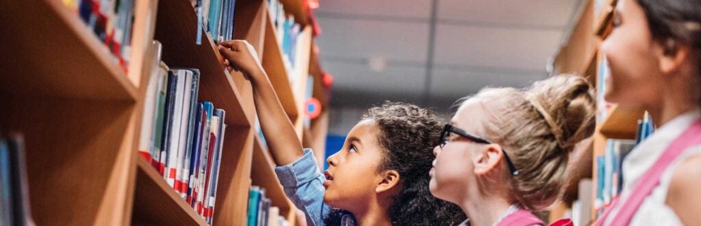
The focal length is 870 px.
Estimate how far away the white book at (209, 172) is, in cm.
204.1
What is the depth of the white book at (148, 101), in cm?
153.3
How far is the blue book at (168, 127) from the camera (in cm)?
168.6
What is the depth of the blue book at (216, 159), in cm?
211.5
